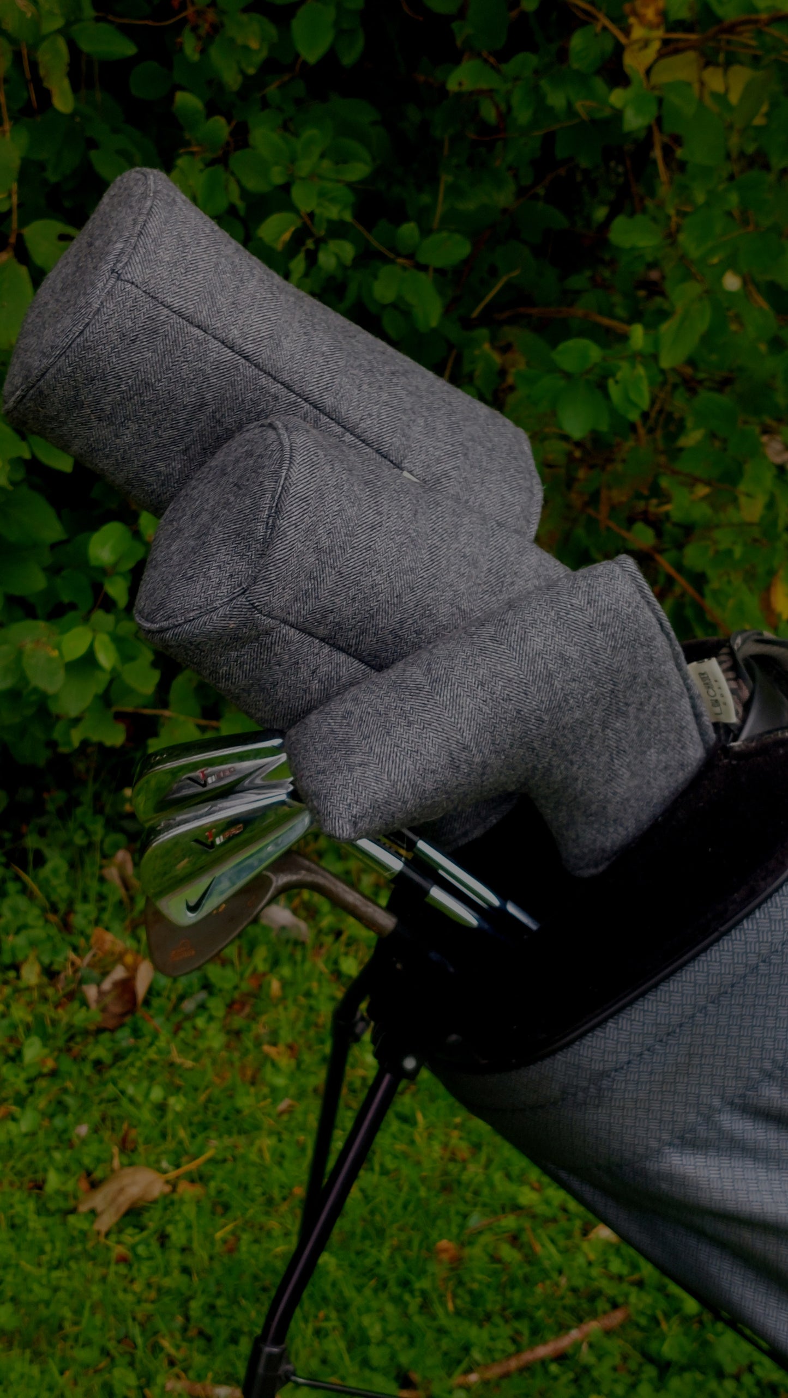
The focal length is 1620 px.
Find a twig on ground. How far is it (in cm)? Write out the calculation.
Pixel: (543, 1349)
Opposite edges: (455, 1387), (629, 1312)
Size in the image = √((629 - 455)² + (1387 - 1312)²) = 189 px
True size ≈ 11.0 cm
Depth = focal length · true size / size in the image = 1620 · 11.0 / 189 = 94.3 cm
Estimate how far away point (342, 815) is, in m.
0.560
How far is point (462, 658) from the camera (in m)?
0.575
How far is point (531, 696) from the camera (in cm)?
57.6
